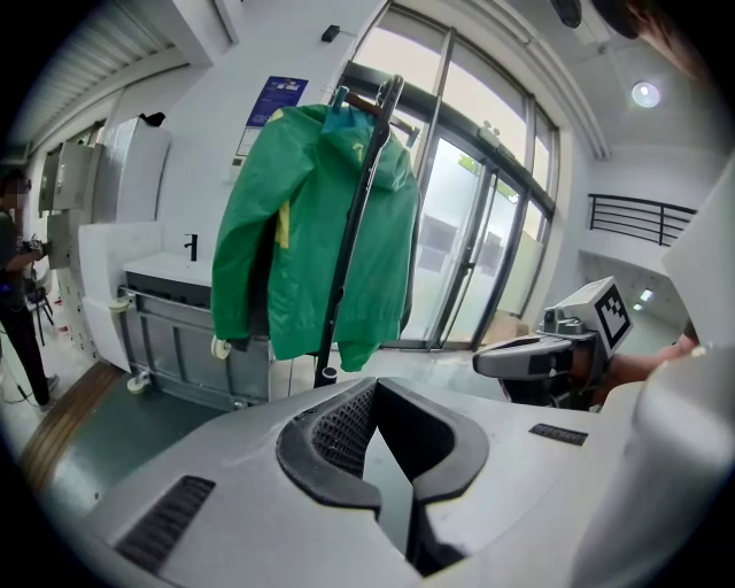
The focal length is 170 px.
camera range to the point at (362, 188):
28 cm
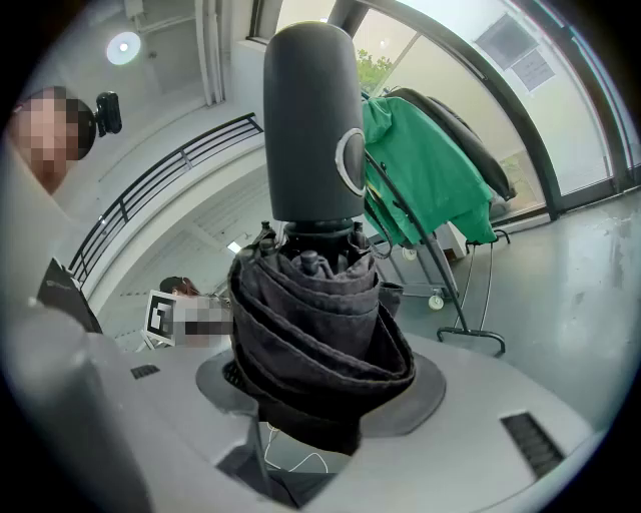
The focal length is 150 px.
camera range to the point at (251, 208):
308 cm
